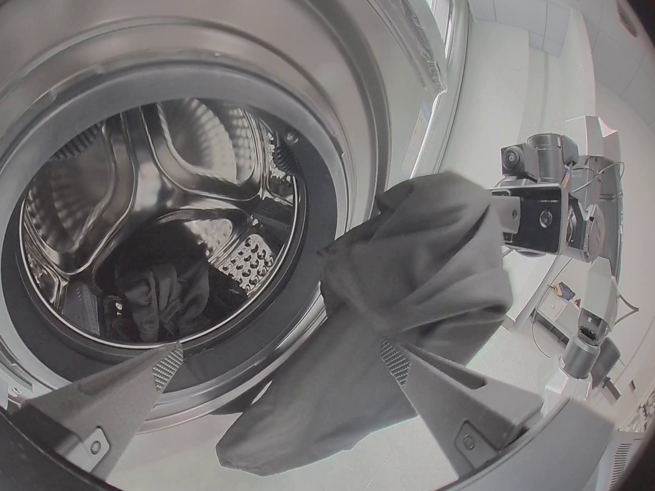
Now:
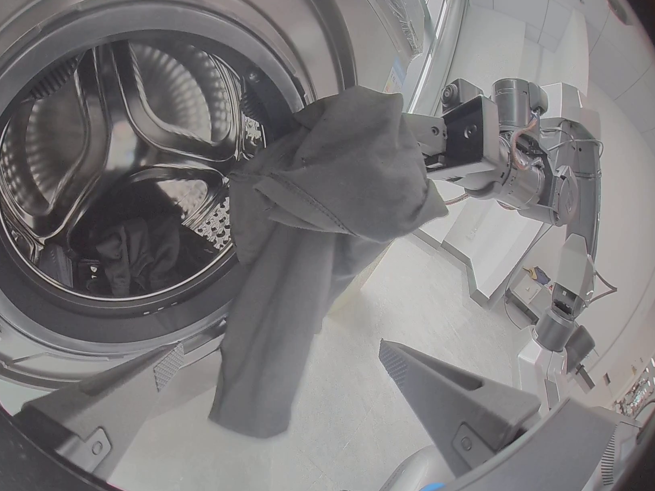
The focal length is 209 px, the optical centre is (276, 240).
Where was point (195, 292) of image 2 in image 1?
[225, 338]
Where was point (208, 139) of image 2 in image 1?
[233, 179]
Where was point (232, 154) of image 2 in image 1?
[256, 193]
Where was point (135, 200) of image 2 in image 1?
[161, 240]
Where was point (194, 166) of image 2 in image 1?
[219, 206]
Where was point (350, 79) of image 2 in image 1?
[383, 129]
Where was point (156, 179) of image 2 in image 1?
[182, 220]
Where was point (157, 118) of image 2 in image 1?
[182, 160]
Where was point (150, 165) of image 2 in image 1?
[176, 207]
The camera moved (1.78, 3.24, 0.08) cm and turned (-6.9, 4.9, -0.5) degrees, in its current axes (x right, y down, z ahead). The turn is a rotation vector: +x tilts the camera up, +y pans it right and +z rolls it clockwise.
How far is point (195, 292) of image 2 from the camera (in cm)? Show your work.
Match in image 1: (225, 338)
Lens distortion: too large to triangulate
Depth ~ 29.9 cm
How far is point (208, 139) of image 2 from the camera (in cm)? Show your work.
Match in image 1: (233, 179)
Lens distortion: too large to triangulate
Depth ~ 41.6 cm
